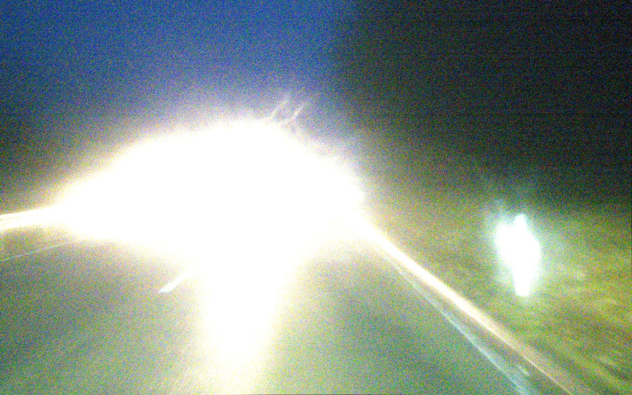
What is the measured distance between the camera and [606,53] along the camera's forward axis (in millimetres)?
22412

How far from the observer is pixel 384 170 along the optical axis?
70.5m

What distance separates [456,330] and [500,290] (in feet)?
6.03

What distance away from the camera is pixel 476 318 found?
12.9 m

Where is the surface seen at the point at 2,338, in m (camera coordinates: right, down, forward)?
(-2.90, 1.35, 10.50)

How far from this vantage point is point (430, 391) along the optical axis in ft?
26.6

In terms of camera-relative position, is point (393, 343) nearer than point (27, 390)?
No

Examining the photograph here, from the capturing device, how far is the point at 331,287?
15.6 metres

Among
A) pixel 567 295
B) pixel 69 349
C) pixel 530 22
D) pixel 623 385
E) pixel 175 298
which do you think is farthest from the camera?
pixel 530 22

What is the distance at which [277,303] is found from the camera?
1330cm

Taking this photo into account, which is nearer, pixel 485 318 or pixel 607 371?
pixel 607 371

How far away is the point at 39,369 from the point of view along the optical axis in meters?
8.84

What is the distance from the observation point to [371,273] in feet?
59.3

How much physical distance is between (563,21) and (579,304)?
46.4ft

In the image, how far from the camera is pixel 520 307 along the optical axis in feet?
40.6

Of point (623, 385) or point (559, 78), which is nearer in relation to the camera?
point (623, 385)

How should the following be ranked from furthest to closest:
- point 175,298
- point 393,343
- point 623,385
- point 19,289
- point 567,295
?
point 19,289 > point 175,298 > point 567,295 > point 393,343 > point 623,385

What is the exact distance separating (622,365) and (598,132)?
1518cm

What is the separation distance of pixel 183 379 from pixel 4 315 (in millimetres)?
4198

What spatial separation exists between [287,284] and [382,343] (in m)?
5.64

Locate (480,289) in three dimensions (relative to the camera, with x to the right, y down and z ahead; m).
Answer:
(1.97, 1.13, 13.32)

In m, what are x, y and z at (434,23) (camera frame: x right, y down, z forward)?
(4.21, -5.90, 39.47)

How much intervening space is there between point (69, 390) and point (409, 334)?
13.3 ft
